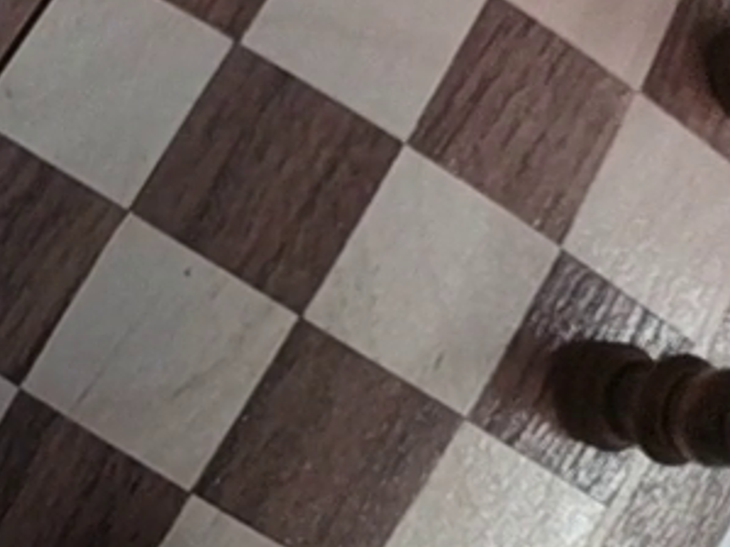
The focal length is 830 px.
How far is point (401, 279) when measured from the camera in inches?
4.90

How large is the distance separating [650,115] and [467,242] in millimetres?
40

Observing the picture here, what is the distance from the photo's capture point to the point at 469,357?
0.126 metres

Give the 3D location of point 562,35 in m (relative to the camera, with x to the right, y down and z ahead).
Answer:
(0.033, -0.039, 0.132)

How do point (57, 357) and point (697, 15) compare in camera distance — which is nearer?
point (57, 357)

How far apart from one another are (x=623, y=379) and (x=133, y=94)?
0.271ft

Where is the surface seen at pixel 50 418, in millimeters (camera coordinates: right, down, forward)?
(-45, 21, 113)

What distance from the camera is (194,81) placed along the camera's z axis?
12.0cm

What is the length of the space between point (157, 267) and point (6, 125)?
1.24 inches

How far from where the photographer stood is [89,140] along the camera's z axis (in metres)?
0.116

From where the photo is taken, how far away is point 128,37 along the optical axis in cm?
11.8

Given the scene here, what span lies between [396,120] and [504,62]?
0.021 m

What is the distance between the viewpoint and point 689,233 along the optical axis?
13.5 cm

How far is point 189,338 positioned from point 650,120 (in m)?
0.083

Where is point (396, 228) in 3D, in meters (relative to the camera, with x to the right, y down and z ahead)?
(0.005, -0.007, 0.125)

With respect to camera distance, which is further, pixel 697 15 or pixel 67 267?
pixel 697 15

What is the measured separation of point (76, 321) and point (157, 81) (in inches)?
1.48

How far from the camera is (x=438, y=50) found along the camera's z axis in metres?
0.128

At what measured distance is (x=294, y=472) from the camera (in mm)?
120

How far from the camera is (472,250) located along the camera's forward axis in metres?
0.127
